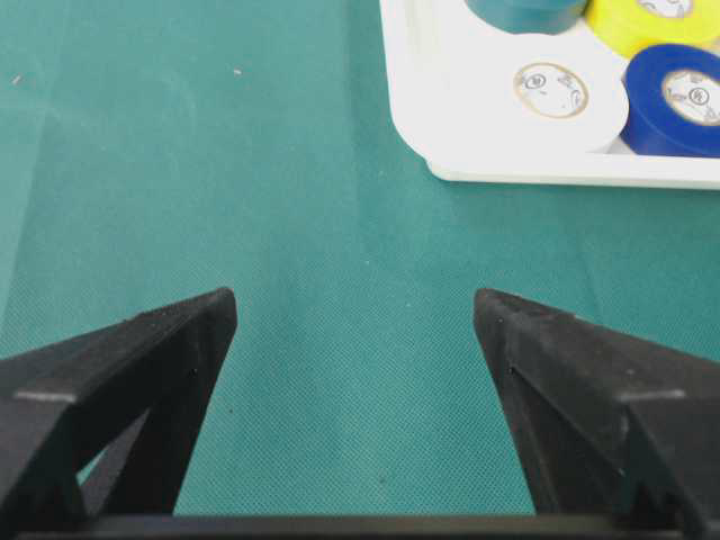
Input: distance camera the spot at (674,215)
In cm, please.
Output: 34.3 centimeters
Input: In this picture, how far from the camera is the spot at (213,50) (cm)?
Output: 36.6 centimeters
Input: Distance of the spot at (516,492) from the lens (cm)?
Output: 26.8 centimeters
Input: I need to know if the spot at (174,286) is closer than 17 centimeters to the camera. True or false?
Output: false
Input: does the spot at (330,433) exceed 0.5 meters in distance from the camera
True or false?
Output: false
